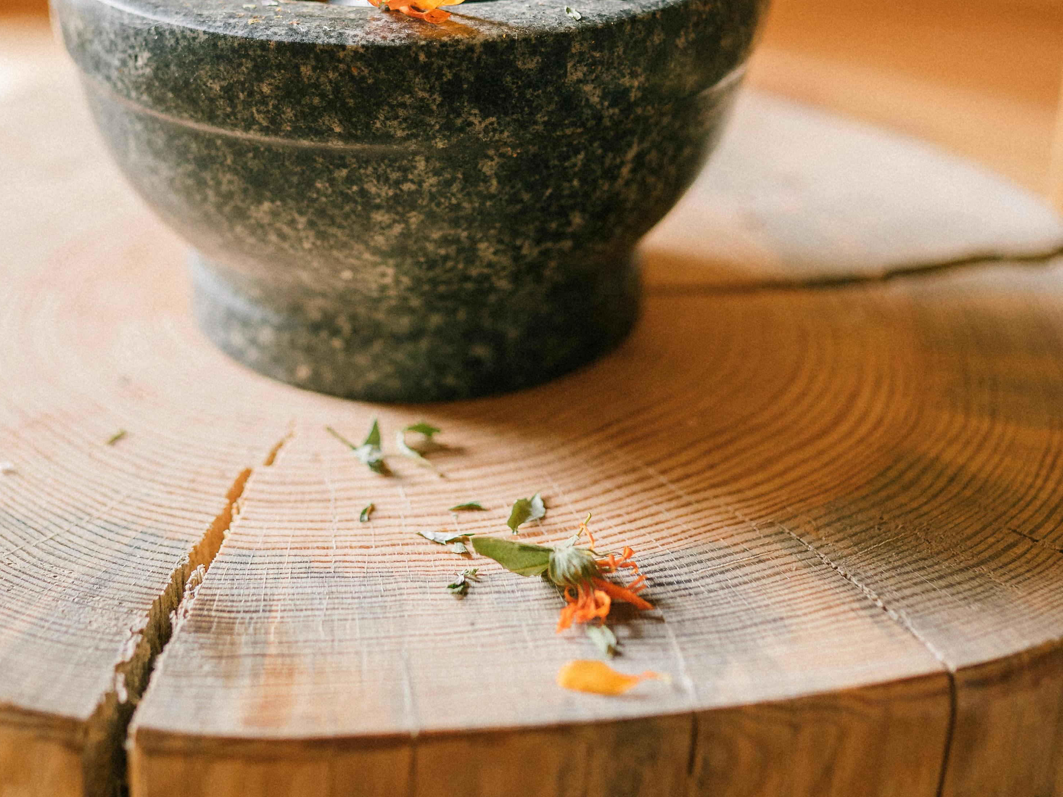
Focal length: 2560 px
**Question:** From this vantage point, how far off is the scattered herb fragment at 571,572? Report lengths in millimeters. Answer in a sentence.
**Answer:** The scattered herb fragment at 571,572 lies at roughly 464 millimeters from the camera.

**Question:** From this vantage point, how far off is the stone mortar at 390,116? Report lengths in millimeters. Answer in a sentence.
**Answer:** The stone mortar at 390,116 lies at roughly 466 millimeters from the camera.

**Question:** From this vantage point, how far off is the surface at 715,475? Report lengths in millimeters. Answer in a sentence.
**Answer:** The surface at 715,475 lies at roughly 502 millimeters from the camera.

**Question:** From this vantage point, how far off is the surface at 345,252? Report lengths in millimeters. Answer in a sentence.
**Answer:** The surface at 345,252 lies at roughly 489 millimeters from the camera.

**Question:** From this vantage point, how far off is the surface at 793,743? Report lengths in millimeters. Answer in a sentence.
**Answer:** The surface at 793,743 lies at roughly 439 millimeters from the camera.

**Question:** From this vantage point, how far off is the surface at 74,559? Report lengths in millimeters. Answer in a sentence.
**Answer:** The surface at 74,559 lies at roughly 476 millimeters from the camera.

